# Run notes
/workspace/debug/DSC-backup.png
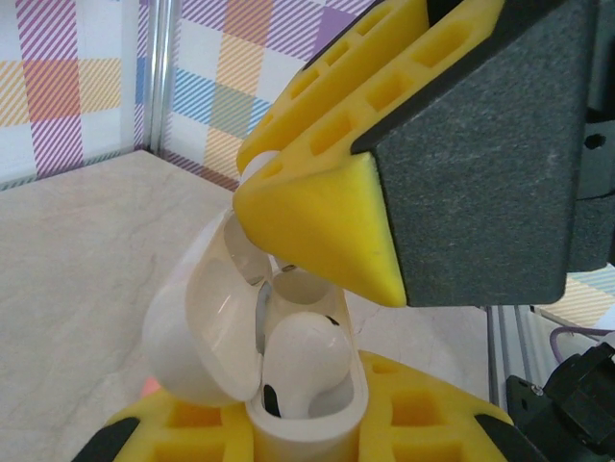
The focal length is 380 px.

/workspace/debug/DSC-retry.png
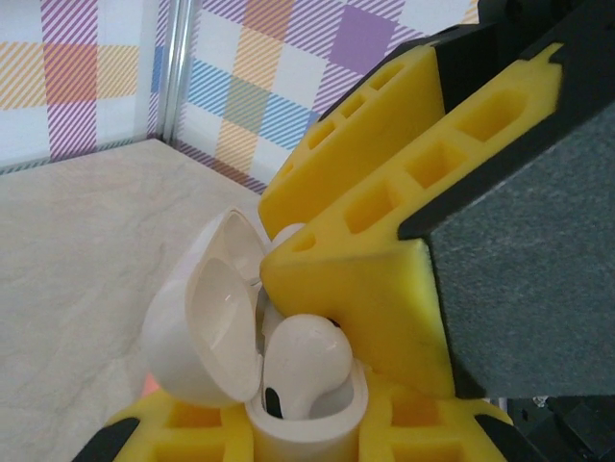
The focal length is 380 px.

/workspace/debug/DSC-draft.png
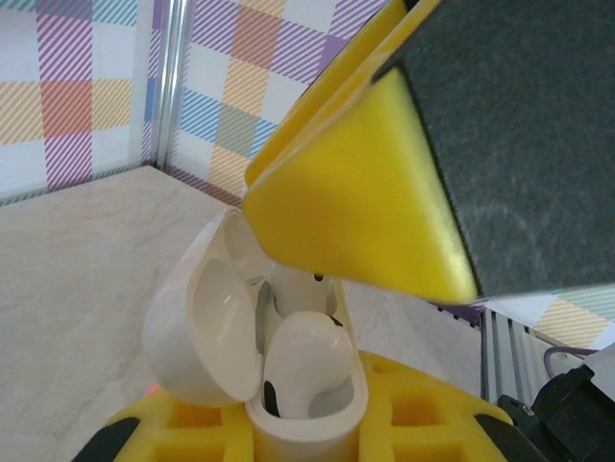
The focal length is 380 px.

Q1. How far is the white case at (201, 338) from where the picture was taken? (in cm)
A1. 5.2 centimetres

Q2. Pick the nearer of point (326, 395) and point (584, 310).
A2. point (326, 395)

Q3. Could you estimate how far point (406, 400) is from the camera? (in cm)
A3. 6.6 centimetres

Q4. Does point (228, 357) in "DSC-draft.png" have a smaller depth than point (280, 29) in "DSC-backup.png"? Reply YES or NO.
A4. YES

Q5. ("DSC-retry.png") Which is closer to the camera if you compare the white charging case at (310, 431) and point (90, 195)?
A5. the white charging case at (310, 431)

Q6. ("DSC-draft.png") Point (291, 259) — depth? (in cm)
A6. 6.6 centimetres

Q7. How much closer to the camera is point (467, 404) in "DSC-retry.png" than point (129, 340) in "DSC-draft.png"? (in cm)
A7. 34.8 centimetres

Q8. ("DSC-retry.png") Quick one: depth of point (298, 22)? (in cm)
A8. 63.6 centimetres

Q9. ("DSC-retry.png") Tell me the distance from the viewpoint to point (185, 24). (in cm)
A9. 69.3 centimetres

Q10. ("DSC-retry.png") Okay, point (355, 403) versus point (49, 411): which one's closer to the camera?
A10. point (355, 403)

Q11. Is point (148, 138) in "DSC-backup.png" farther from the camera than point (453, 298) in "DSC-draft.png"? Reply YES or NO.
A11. YES

